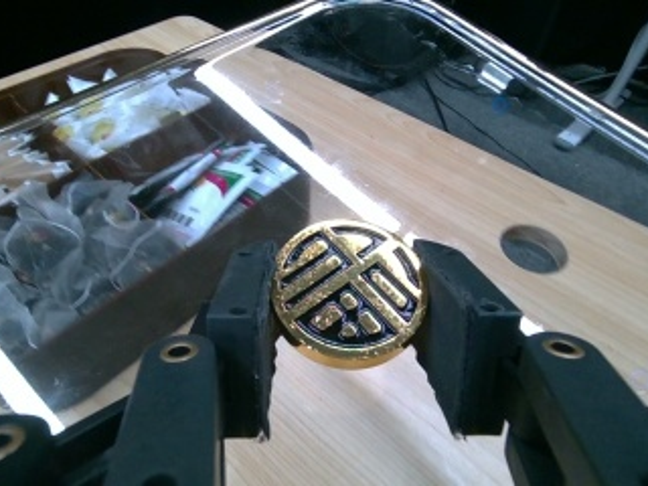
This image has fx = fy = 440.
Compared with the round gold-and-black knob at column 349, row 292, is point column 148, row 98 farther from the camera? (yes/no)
Yes
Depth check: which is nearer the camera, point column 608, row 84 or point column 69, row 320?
Point column 69, row 320
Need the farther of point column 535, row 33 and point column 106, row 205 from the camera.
Point column 535, row 33
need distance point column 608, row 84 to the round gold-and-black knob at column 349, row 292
2146 millimetres
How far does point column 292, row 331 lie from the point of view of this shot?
86 millimetres
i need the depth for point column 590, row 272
331 millimetres
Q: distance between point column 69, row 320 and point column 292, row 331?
185 millimetres
